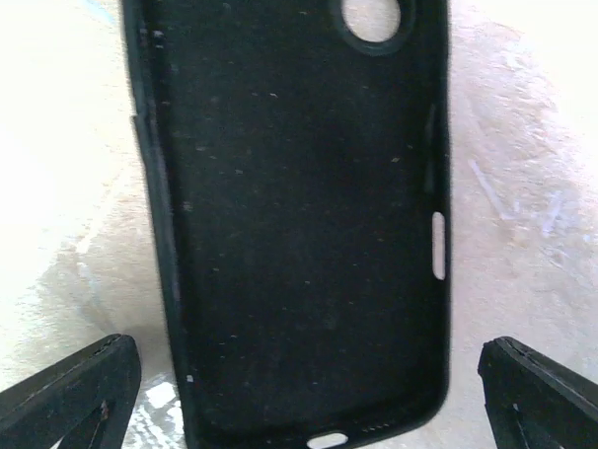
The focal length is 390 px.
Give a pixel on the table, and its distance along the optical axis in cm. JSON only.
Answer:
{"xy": [543, 187], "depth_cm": 12.6}

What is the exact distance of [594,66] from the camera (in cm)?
12.5

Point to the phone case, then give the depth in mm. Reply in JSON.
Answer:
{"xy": [296, 216], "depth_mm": 102}

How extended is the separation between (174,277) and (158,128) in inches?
1.44

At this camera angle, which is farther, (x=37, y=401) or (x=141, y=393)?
(x=141, y=393)

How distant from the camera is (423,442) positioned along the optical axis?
0.418 feet

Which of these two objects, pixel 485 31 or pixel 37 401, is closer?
pixel 37 401

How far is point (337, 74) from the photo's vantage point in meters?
0.10

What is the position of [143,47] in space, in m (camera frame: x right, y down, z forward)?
(-0.036, -0.041, 0.088)

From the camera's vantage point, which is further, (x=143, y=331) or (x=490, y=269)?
(x=490, y=269)

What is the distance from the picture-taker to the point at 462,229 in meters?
0.12

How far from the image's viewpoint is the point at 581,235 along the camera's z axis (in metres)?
0.13

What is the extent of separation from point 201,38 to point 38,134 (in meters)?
0.04

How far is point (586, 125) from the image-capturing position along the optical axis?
5.01 inches

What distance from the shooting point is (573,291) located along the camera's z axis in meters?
0.14

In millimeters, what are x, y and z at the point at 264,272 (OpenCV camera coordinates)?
(-9, 13, 102)

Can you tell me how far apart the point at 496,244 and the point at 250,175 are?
0.273 feet

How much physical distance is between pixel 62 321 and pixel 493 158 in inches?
5.05

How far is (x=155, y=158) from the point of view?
0.09 metres
